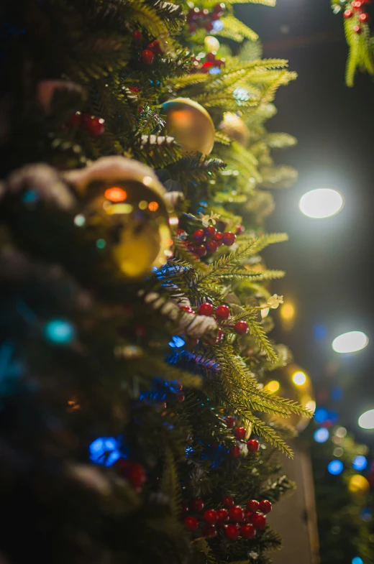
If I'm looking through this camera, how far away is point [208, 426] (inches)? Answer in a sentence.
That's 16.8 inches.
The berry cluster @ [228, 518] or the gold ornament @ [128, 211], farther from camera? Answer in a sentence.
The berry cluster is farther.
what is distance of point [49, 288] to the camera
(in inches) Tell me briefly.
9.6 inches or so.
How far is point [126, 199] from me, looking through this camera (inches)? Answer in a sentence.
The depth is 11.1 inches.
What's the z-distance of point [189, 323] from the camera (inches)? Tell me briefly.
12.7 inches from the camera.
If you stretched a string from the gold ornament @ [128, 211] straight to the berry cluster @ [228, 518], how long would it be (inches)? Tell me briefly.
Just about 11.6 inches.
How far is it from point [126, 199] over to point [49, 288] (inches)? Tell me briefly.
3.1 inches or so.
